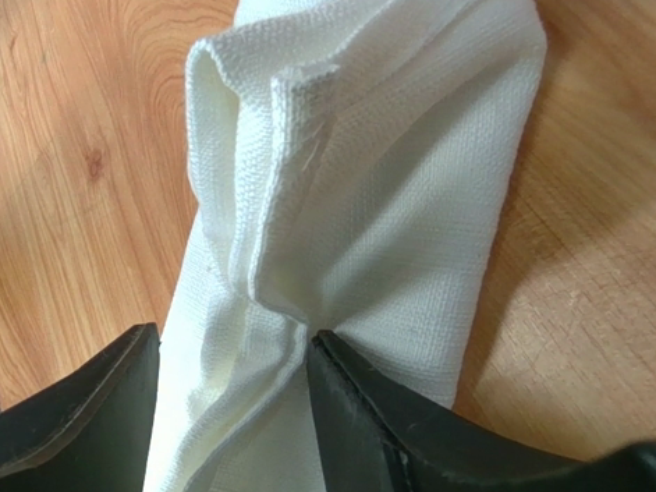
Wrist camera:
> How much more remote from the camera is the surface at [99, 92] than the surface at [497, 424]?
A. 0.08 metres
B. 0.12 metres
B. 0.12 metres
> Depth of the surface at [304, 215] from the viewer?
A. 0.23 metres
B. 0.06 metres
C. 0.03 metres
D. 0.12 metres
D. 0.12 metres
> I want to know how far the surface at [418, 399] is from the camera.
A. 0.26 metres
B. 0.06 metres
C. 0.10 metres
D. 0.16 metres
C. 0.10 metres
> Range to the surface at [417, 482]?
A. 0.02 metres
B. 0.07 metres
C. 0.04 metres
B. 0.07 metres
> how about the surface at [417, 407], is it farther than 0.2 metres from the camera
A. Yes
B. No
B. No
